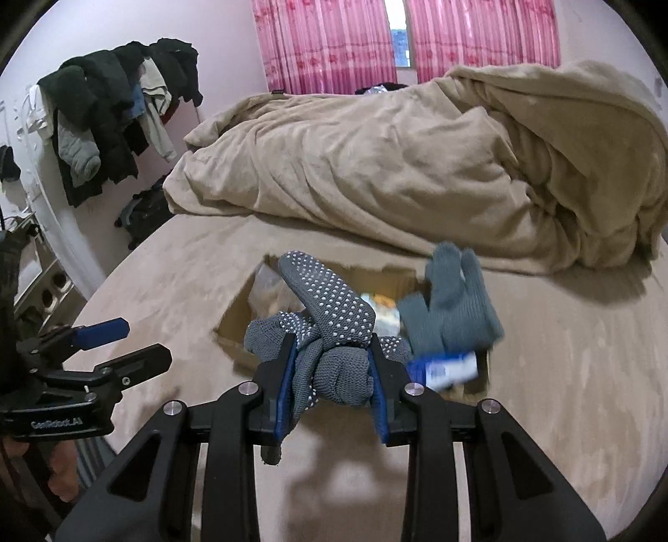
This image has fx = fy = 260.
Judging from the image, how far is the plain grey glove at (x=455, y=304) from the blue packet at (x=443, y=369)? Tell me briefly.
Somewhere around 0.075m.
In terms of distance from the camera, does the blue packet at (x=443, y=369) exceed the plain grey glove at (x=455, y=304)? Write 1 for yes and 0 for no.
0
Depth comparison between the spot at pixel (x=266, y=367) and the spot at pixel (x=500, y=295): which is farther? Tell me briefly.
The farther one is the spot at pixel (x=500, y=295).
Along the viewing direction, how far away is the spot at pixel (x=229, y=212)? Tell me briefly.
It's 0.556m away.
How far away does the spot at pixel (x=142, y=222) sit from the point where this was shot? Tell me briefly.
About 1.130m from the camera.
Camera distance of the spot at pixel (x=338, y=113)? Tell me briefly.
0.517m, roughly.
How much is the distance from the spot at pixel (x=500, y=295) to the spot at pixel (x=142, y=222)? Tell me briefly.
Around 1.552m, point to point.
